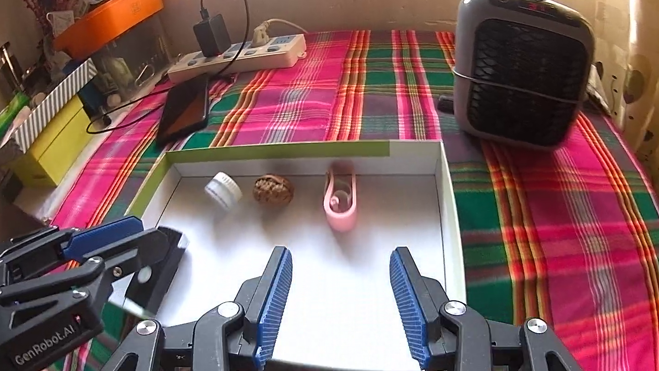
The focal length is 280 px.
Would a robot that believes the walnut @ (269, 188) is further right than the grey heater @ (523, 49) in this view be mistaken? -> yes
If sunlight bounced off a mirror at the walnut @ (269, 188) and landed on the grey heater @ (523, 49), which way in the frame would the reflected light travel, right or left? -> right
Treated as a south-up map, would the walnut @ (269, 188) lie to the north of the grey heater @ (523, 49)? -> yes
